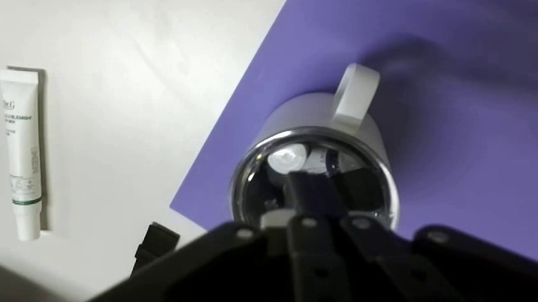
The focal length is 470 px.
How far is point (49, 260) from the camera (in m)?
0.421
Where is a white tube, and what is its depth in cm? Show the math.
Location: (18, 81)
Endpoints: (19, 70), (24, 240)
Span in the image = √((24 − 19)² + (240 − 70)²) = 170 px
Real span ≈ 14.3 cm
Distance from the camera = focal length × real span / span in the image = 470 × 14.3 / 170 = 39.5 cm
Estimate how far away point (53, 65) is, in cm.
36.1
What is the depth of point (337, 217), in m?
0.136
